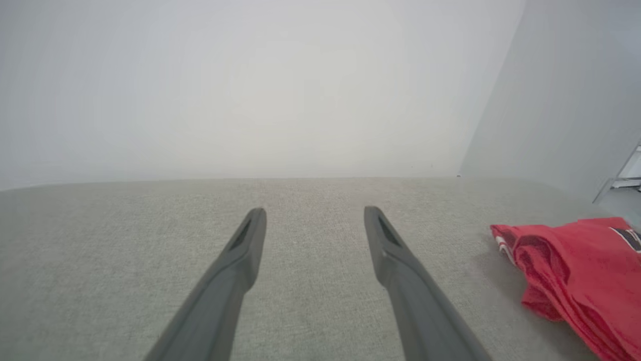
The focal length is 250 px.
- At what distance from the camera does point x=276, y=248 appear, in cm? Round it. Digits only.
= 25
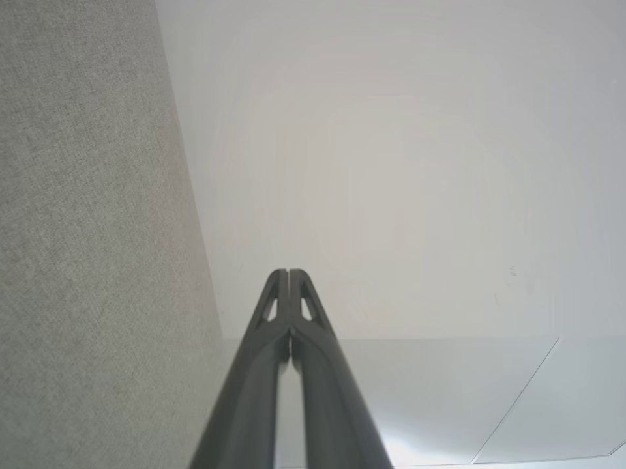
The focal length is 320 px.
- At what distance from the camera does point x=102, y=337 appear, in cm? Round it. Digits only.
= 21
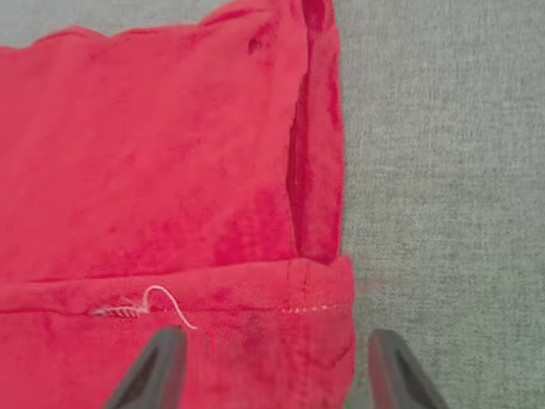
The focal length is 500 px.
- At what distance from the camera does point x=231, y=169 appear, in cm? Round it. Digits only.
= 18
